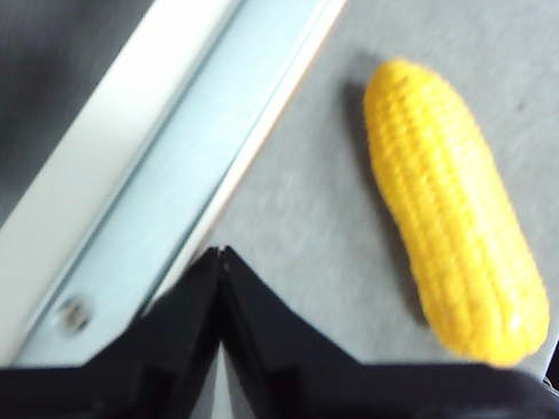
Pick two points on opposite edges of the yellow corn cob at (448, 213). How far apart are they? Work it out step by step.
Physical size ≈ 4.5 cm
Edge pixels: (399, 233), (505, 191)
Size in the image = sqrt((505 - 399)^2 + (233 - 191)^2) = 114 px
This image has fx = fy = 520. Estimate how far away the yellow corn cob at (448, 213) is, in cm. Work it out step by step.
Depth = focal length * physical size / size in the image = 520 * 4.5 / 114 = 20.5 cm
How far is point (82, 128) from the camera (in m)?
0.121
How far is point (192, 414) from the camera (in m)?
0.088
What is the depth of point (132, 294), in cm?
11.1
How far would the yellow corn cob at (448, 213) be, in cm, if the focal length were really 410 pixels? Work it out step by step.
Depth = focal length * physical size / size in the image = 410 * 4.5 / 114 = 16.2 cm
